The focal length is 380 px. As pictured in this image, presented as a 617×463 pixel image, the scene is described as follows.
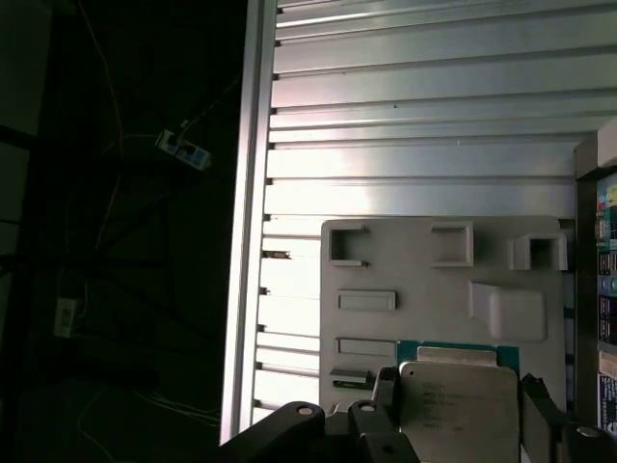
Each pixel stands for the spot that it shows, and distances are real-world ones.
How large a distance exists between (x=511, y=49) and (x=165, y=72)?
1.405 m

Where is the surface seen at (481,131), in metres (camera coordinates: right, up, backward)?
(0.161, 0.099, -0.351)

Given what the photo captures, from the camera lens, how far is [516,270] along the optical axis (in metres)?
0.326

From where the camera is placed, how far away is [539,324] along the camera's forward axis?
212mm

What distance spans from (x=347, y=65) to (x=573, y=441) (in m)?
0.370

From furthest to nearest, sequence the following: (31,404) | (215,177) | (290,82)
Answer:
(31,404)
(215,177)
(290,82)

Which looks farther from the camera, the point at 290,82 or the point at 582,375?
the point at 290,82

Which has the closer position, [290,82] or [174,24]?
[290,82]

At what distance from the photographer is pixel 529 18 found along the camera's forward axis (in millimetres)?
350

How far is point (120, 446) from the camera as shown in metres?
1.393

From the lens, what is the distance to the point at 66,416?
1.475 metres

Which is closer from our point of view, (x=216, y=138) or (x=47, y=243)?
(x=216, y=138)

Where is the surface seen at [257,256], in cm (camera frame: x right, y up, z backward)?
(-5.0, -1.8, -39.1)

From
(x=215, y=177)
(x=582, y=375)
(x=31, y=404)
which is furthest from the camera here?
(x=31, y=404)

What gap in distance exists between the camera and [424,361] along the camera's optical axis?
157 mm

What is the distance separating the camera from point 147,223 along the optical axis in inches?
56.67

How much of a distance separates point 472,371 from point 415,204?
9.19 inches

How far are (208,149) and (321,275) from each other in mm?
1152

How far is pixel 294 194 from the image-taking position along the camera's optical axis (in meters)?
0.391

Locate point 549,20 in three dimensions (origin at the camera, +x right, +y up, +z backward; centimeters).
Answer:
(22.1, 19.9, -34.6)

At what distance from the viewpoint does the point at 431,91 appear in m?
0.366

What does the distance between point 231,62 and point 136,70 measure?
410 mm

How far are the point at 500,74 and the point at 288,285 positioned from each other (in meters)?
0.283
